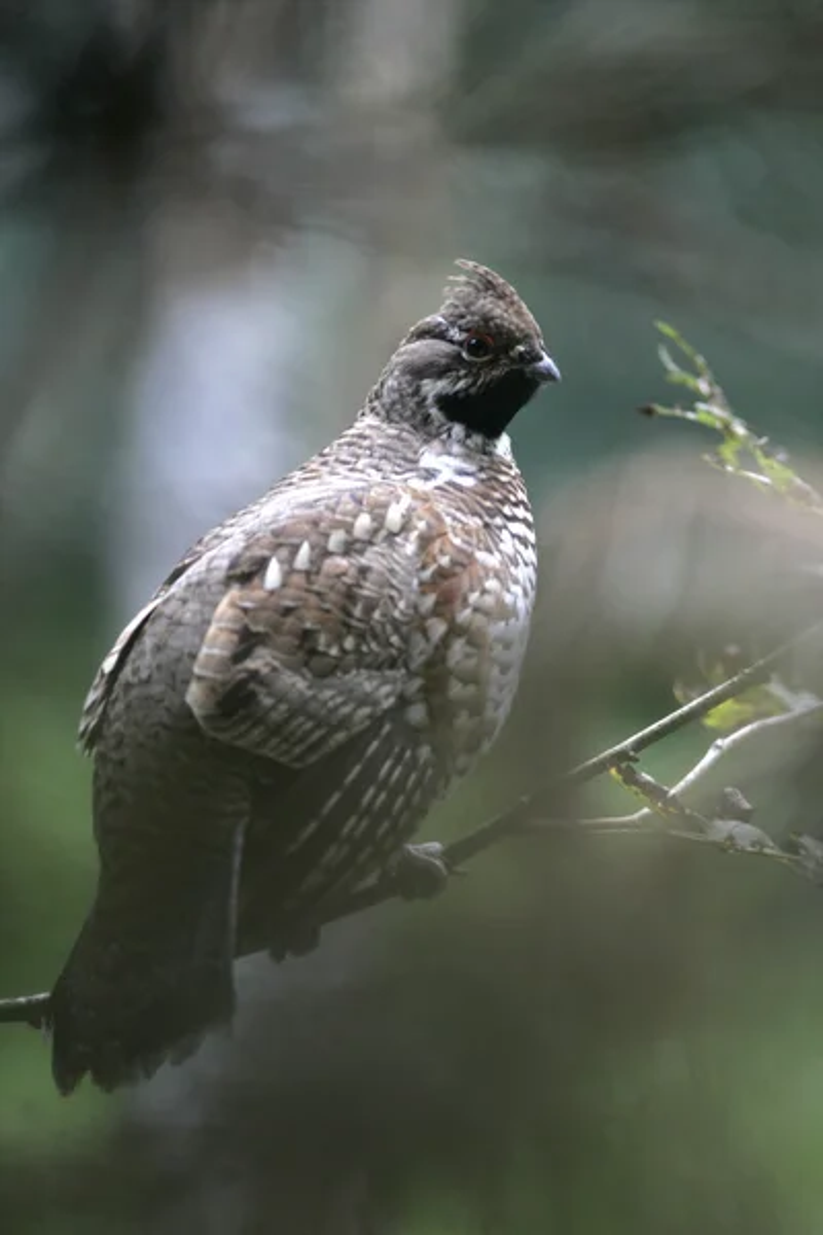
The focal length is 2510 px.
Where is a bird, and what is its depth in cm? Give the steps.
Location: (307, 692)
Edge pixels: (66, 1094), (523, 303)
Span in pixels = sqrt((523 - 66)^2 + (1094 - 303)^2) = 914 px
Actual span ≈ 31.0 cm
Distance from the camera = focal length * actual span / span in pixels = 2510 * 31.0 / 914 = 85.1 cm
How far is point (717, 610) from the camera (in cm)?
73.0
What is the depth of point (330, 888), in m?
0.863
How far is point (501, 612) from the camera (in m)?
0.890
